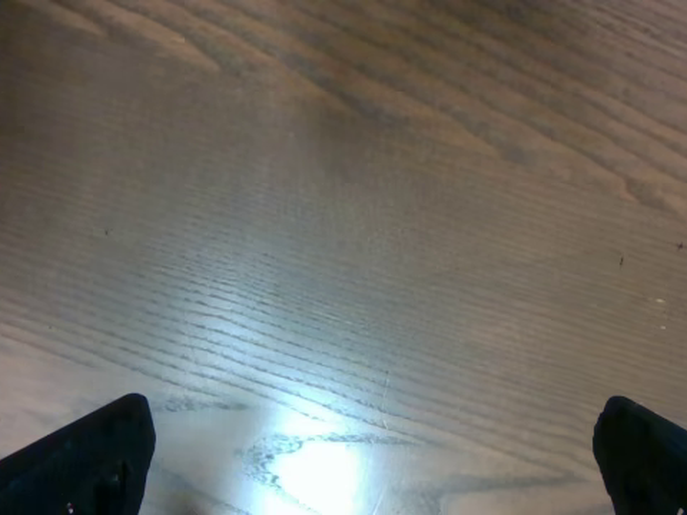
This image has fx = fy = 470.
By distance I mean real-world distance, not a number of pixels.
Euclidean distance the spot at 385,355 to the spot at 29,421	215 mm.
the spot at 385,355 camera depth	280 mm.
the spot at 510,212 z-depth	266 mm.
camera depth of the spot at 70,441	77 mm.
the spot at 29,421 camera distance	284 mm.
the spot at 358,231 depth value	267 mm.
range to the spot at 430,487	295 mm.
